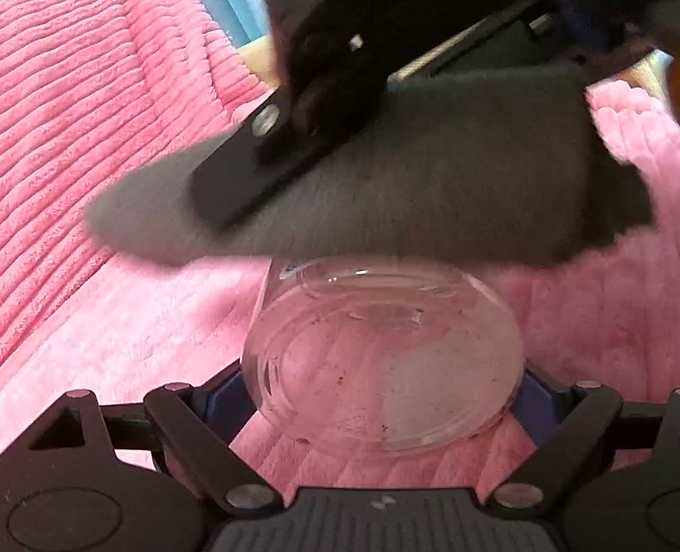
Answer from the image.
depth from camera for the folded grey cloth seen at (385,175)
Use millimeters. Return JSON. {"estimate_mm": 108}
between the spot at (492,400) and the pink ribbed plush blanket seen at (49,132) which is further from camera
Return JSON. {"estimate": "pink ribbed plush blanket seen at (49,132)"}
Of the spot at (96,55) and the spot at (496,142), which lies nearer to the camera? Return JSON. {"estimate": "spot at (496,142)"}
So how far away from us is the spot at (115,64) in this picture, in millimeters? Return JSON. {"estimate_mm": 477}
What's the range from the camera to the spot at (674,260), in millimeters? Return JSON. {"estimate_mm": 174}
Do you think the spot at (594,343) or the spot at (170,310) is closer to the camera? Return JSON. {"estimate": "spot at (594,343)"}
